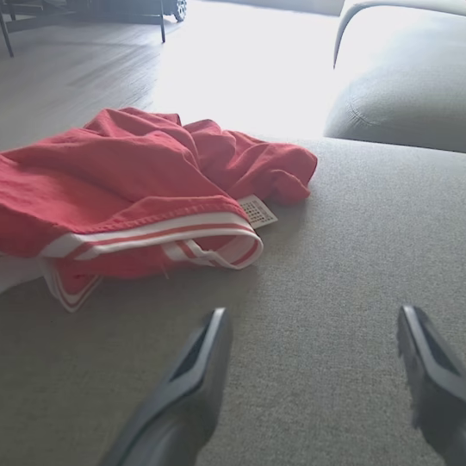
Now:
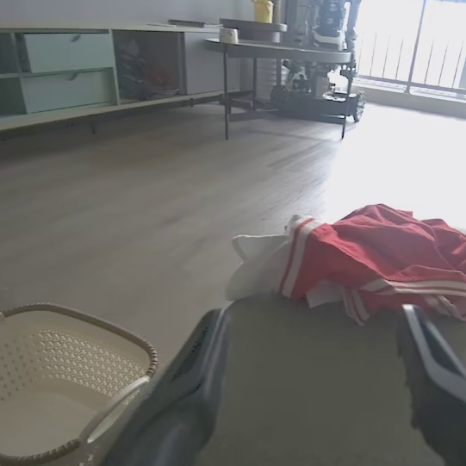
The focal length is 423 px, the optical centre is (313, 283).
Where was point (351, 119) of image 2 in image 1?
[173, 18]
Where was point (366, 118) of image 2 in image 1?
[191, 16]
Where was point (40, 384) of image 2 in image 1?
out of view
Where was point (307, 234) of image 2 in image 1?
out of view
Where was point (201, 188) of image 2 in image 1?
out of view
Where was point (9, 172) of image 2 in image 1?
out of view
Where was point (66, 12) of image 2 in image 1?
out of view
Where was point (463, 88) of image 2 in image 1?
out of view
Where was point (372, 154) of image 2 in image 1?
[200, 59]
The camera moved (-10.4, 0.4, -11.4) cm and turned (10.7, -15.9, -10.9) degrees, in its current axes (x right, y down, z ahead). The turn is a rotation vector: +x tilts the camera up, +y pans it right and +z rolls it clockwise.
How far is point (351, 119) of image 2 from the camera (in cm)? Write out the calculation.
In image 1: (173, 18)
Lens distortion: too large to triangulate
Estimated depth ≈ 307.9 cm
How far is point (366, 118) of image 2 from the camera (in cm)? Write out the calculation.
In image 1: (191, 16)
Lens distortion: too large to triangulate
Estimated depth ≈ 321.5 cm
